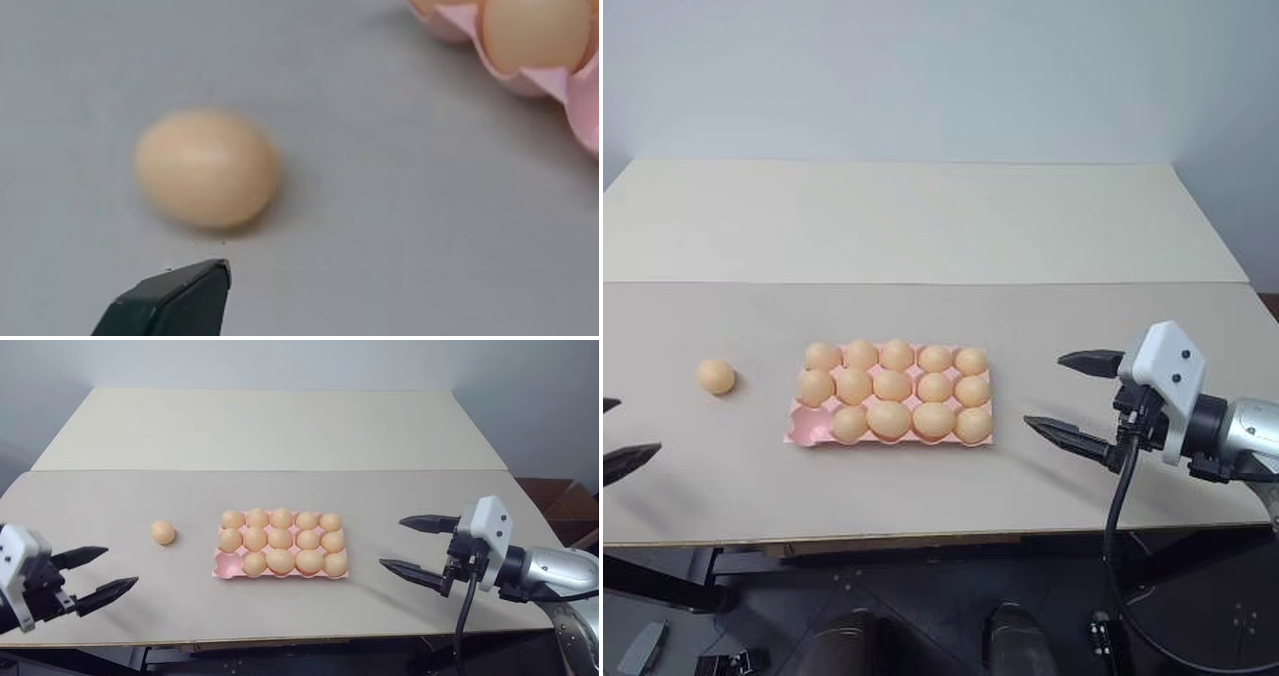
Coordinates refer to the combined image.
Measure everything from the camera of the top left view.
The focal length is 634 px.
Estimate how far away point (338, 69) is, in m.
0.26
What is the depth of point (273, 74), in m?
0.26
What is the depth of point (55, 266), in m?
0.21
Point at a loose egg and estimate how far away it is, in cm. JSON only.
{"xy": [207, 167], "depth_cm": 19.3}
